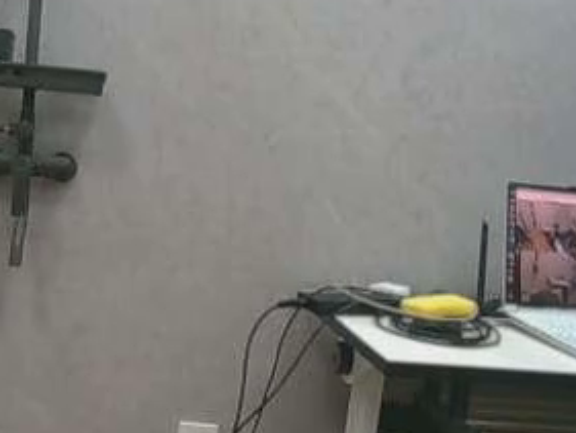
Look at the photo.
Give me the direct distance from the spot at pixel column 458, row 187 to the spot at pixel column 410, row 103. Measure in meters. Round it. 0.2
What is the depth value of the spot at pixel column 308, row 339, in meters? Round it. 1.4
Distance of the spot at pixel column 410, row 103 from the lens, in meters? Round it. 1.4
How far back from the lens is the spot at pixel column 85, row 169, in meters? Round it. 1.3
From where this photo was taken, how far away is the spot at pixel column 458, row 187, in meters? Round it. 1.5
In this picture, how far from the camera is the spot at pixel column 23, row 152, in meters? Round it. 1.2
